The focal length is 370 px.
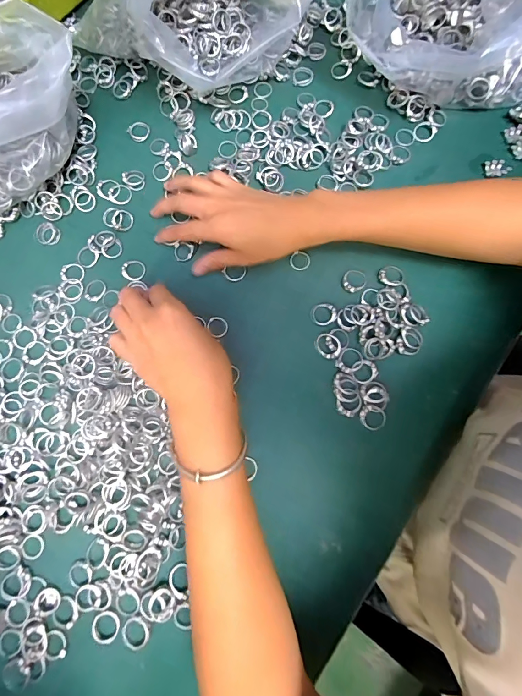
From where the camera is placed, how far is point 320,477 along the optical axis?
366 mm

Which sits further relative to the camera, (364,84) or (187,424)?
(364,84)

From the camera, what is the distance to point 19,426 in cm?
33.0

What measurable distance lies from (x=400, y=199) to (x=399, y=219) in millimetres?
17

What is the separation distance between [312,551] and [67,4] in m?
0.615

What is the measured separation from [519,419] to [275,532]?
0.678ft

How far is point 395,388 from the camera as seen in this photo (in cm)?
36.5

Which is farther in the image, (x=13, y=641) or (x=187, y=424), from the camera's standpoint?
(x=13, y=641)

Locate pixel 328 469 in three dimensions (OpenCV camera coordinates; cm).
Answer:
(5.6, 10.0, 36.6)

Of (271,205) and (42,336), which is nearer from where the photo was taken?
(271,205)

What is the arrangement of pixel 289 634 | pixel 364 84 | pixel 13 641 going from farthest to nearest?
pixel 364 84, pixel 13 641, pixel 289 634

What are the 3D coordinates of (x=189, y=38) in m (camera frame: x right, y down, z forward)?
(-0.072, -0.313, 0.310)

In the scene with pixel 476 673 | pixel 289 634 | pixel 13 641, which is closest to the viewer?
pixel 476 673

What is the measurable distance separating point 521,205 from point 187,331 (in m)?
0.274

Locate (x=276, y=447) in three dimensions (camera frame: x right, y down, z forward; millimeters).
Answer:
(10, 82, 361)

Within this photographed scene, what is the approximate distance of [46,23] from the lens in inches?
9.14

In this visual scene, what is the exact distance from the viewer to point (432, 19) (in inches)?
13.19

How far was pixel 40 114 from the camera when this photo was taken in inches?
9.79

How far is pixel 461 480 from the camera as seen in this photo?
0.296 m

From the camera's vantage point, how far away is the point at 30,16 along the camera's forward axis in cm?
22.9

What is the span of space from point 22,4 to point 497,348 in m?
0.503

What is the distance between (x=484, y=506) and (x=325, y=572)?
0.160 meters

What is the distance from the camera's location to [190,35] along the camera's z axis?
30.8 cm
